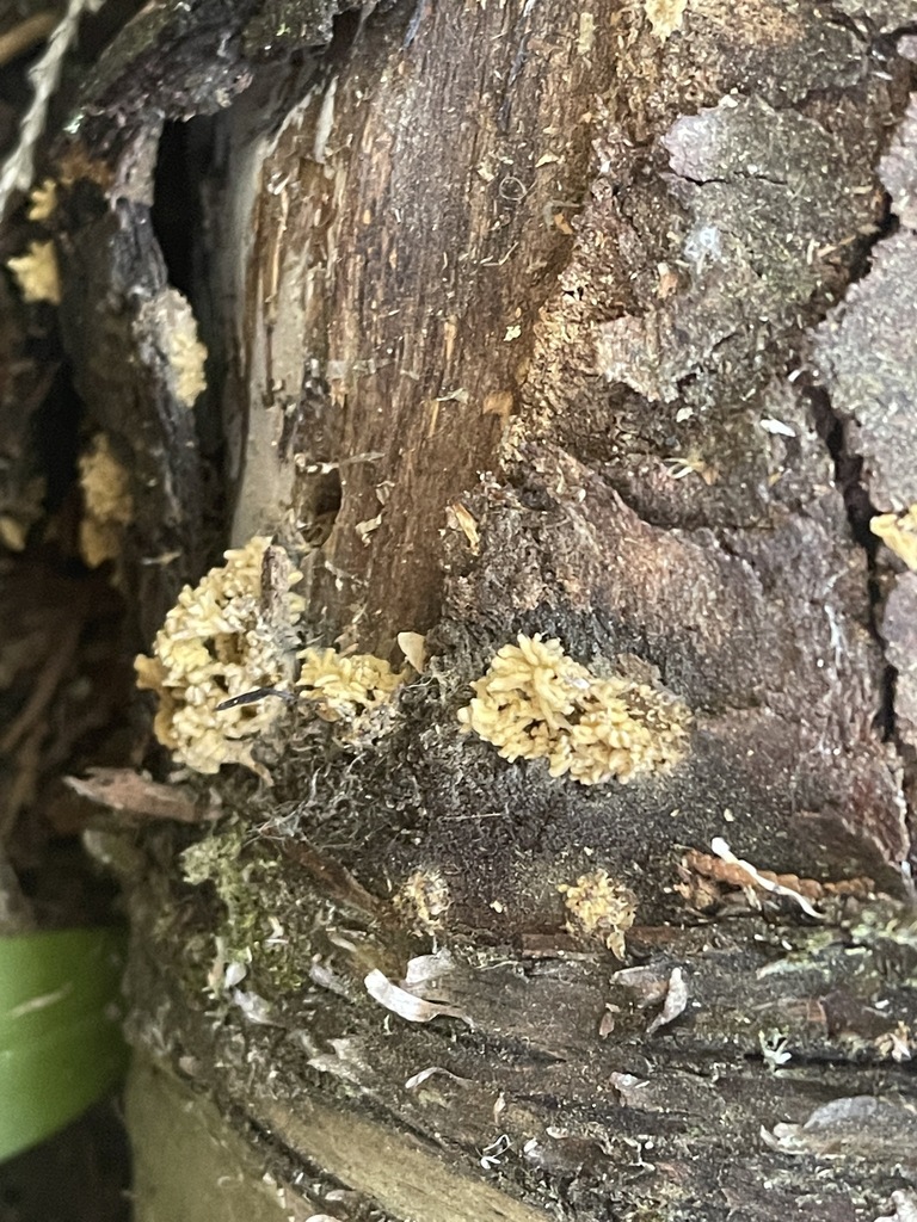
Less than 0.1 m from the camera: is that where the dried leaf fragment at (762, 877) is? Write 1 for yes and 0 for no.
0

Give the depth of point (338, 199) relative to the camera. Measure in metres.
0.200 m.

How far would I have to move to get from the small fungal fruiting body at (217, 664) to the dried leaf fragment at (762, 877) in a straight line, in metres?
0.067 m.

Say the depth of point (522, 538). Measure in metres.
0.185 m.

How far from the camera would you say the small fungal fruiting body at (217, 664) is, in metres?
0.202 m.

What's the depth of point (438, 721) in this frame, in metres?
0.190 m.

